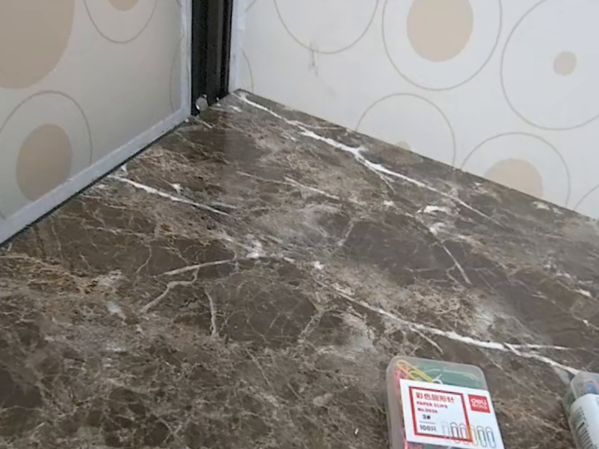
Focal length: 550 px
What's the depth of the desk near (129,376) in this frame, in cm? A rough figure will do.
The estimated depth of the desk near (129,376) from the camera is 28cm.
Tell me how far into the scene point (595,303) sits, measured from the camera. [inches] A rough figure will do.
The camera sees point (595,303) at a depth of 15in.
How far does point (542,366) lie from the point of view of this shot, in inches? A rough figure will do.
Seen from the camera, point (542,366) lies at a depth of 13in.
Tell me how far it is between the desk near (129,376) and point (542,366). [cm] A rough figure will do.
Point (542,366) lies at a distance from the desk near (129,376) of about 24cm.
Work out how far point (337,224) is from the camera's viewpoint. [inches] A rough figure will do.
Measured from the camera, point (337,224) is 16in away.
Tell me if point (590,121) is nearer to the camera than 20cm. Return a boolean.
False
